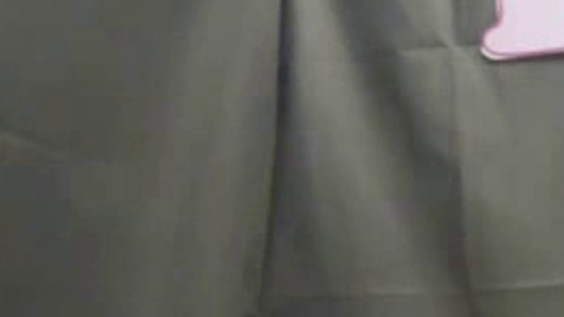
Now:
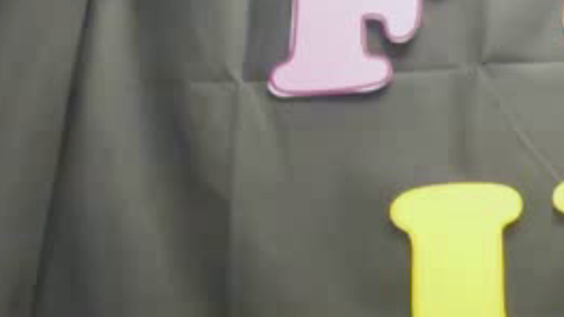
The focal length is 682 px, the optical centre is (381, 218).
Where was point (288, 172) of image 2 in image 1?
[511, 132]
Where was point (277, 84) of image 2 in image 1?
[491, 47]
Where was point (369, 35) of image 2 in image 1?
out of view
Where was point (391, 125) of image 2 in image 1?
out of view
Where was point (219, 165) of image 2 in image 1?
[443, 130]
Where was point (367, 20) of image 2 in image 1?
out of view
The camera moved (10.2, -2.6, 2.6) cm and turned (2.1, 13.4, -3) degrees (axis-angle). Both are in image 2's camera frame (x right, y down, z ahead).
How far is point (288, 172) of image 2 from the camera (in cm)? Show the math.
Match in image 1: (511, 132)
Lens distortion: too large to triangulate
Estimated depth ≈ 97.3 cm
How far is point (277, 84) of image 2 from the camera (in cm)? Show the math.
Match in image 1: (491, 47)
Lens distortion: too large to triangulate
Estimated depth ≈ 102.0 cm
